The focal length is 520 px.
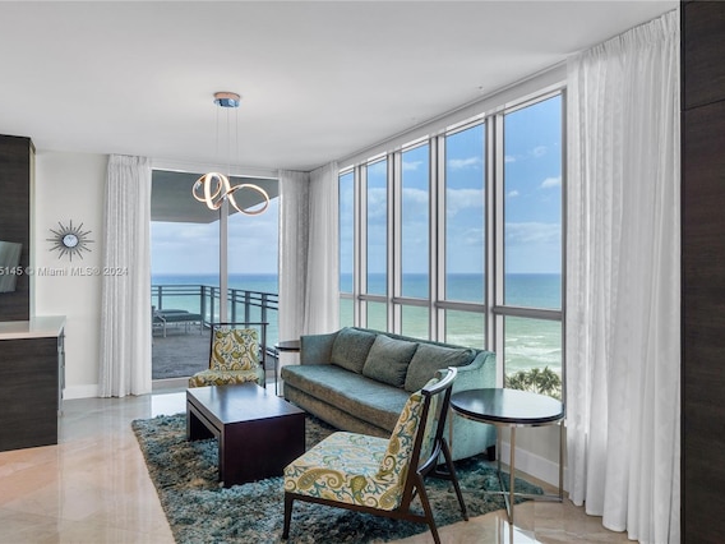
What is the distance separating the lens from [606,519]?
2.80 m

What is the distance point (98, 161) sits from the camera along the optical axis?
594 cm

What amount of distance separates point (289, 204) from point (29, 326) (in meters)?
3.22

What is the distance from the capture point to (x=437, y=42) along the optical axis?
2972 mm

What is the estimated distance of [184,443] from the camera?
4.12 m

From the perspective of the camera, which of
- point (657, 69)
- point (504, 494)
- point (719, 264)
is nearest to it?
point (719, 264)

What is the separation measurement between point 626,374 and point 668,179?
3.45ft

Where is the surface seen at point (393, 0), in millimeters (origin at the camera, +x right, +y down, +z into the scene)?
(151, -1308, 2496)

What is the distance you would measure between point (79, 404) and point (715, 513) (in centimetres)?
581

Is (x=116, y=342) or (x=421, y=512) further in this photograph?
(x=116, y=342)

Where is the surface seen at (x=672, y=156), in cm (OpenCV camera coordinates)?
(154, -57, 255)

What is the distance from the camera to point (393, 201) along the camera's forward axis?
5.37m

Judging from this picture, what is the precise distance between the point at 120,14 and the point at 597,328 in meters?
3.08

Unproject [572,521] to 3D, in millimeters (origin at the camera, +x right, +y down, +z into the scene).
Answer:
(1177, 1398, 2879)

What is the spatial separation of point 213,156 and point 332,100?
2.56m

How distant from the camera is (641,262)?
2727mm

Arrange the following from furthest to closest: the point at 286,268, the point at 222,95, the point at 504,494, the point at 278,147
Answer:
1. the point at 286,268
2. the point at 278,147
3. the point at 222,95
4. the point at 504,494

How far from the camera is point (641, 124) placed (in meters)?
2.73

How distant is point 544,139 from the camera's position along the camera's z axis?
3.78 meters

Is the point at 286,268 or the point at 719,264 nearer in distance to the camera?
the point at 719,264

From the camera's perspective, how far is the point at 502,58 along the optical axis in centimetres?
318

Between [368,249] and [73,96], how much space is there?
10.6 feet
